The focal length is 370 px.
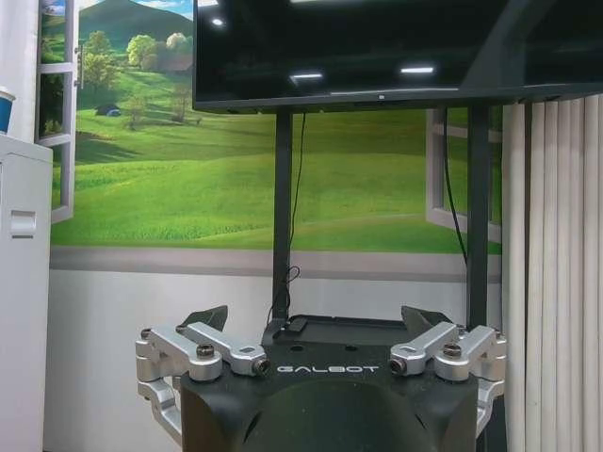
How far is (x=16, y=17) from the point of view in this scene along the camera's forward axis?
1.182 metres

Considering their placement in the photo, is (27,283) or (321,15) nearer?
(321,15)

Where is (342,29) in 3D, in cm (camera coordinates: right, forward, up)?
(11.0, 88.3, 48.1)

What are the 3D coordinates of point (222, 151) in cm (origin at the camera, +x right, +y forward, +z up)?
(-23.7, 118.3, 25.0)

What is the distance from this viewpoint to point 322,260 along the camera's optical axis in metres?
1.133

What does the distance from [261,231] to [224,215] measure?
131mm

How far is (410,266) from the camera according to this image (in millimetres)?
1095

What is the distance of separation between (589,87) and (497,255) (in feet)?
1.544

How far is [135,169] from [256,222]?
0.455 metres

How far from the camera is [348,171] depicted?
44.27 inches

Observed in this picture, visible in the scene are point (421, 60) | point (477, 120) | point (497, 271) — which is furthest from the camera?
point (497, 271)

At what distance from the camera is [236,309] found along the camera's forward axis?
1170 mm

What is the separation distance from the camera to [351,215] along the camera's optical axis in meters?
1.121

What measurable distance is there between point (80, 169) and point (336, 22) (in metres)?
0.962

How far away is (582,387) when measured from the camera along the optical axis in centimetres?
89.3

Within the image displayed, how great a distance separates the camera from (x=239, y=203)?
3.846ft

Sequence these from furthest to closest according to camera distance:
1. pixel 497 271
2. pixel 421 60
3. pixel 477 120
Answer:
pixel 497 271 > pixel 477 120 > pixel 421 60

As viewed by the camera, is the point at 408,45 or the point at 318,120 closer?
the point at 408,45

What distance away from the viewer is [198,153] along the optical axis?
1195mm

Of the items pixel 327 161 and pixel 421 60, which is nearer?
pixel 421 60

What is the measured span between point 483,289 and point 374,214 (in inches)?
14.18

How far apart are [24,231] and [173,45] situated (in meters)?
0.731

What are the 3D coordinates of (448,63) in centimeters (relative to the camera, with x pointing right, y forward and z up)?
(34.7, 84.2, 38.1)
